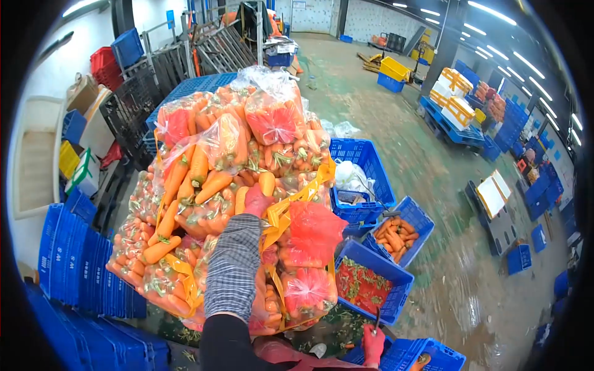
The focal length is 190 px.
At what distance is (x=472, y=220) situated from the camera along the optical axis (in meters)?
1.806

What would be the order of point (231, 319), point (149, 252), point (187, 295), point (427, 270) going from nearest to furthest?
point (231, 319) < point (187, 295) < point (149, 252) < point (427, 270)

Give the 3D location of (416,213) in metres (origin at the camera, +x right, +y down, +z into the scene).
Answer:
(1.073, 0.224, 1.472)

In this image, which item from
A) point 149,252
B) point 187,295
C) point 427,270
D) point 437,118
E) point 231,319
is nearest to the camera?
point 231,319

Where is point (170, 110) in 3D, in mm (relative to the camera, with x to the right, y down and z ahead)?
(-613, -377, 704)

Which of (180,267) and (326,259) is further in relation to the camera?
(326,259)

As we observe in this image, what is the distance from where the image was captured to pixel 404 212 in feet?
5.211

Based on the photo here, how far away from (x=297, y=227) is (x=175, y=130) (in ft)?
2.443

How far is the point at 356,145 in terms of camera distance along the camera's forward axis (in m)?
1.431

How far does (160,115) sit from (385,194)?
1464 mm

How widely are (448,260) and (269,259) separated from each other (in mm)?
1953

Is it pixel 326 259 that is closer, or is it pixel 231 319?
pixel 231 319

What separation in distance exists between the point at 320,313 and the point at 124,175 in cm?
309.6

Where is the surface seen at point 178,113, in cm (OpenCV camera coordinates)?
(-57.0, -35.9, 72.4)

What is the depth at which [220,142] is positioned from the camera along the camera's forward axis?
616 mm

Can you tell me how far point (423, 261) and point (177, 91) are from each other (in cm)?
337.9

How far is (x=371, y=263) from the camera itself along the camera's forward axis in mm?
1300

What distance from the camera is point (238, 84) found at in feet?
2.722

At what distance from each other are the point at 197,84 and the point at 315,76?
9.403 feet

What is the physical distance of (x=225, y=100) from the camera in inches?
32.76

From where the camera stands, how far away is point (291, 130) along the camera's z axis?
0.798 m

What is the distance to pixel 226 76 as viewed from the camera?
199.0 cm

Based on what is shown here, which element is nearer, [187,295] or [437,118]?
[187,295]
